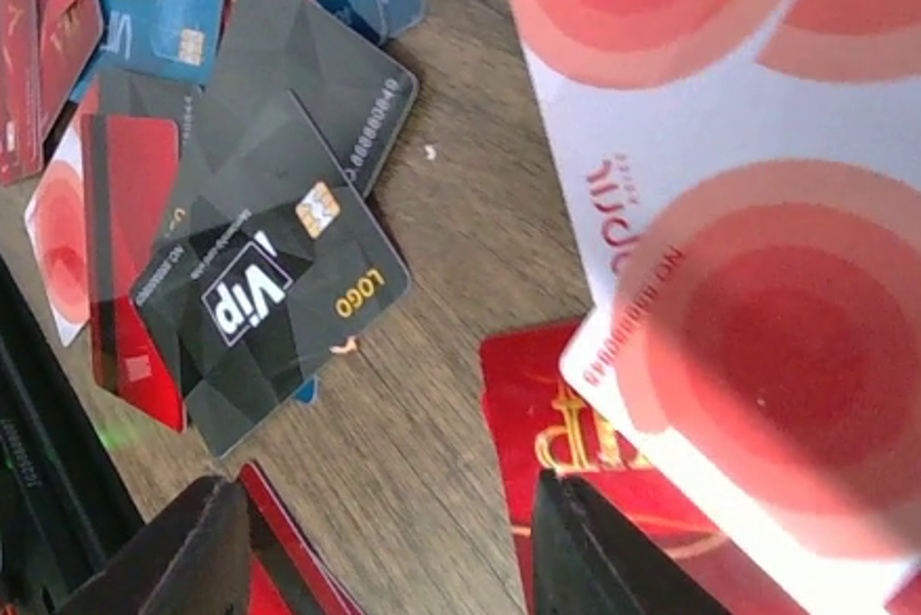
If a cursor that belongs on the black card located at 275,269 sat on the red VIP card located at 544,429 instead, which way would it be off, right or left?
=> right
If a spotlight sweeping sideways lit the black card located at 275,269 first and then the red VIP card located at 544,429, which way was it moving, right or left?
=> right
